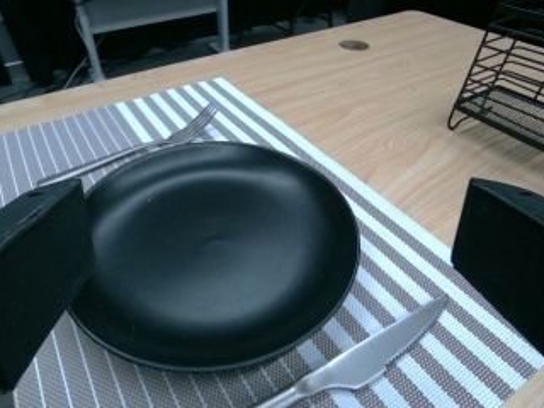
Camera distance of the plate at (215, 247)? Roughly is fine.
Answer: About 28 centimeters.
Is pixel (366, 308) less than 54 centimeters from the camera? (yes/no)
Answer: Yes.
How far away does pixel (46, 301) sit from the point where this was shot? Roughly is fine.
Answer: About 7 centimeters.
